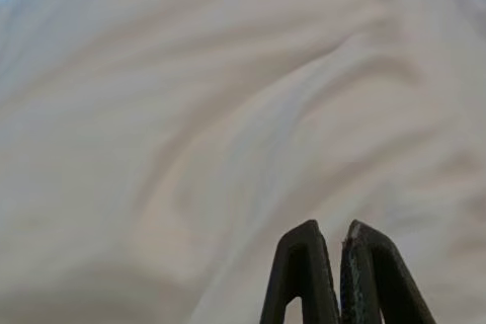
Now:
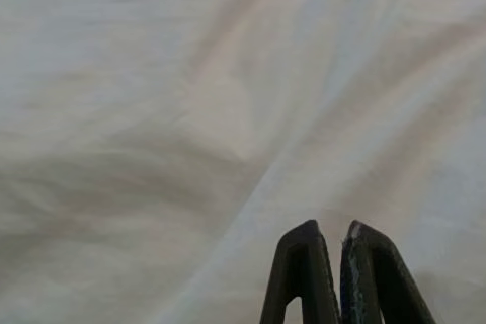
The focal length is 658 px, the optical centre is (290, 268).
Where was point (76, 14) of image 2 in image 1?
[34, 163]
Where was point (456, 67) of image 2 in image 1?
[358, 198]
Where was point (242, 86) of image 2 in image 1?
[180, 220]
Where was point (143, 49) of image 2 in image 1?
[93, 192]
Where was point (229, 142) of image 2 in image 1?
[171, 269]
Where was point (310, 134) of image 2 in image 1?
[239, 260]
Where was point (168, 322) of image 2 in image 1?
out of view
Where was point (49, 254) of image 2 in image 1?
out of view
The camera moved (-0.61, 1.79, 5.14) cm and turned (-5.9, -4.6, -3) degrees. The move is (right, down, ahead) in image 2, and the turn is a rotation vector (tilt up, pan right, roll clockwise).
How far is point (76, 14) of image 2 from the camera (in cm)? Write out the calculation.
Same point in image 1: (34, 163)
Lens distortion: small
With the camera's turn undone = (34, 163) rotated by (5.9, 4.6, 3) degrees = (96, 84)
Parallax in y = 84 - 14 = 70 px
Pixels from centre = 84 - 268 = -184 px
Depth = (focal length · move down - pixels from centre · move ahead) / parallax = (658 · 1.79 - (-184) · 5.14) / 70 = (1177.82 - (-945.76)) / 70 = 2123.58 / 70 = 30.3 cm
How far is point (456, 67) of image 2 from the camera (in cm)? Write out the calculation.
Same point in image 1: (358, 198)
Lens distortion: small
With the camera's turn undone = (358, 198) rotated by (5.9, 4.6, 3) degrees = (419, 132)
Parallax in y = 132 - 67 = 65 px
Pixels from centre = 132 - 268 = -136 px
Depth = (focal length · move down - pixels from centre · move ahead) / parallax = (658 · 1.79 - (-136) · 5.14) / 65 = (1177.82 - (-699.04)) / 65 = 1876.86 / 65 = 28.9 cm
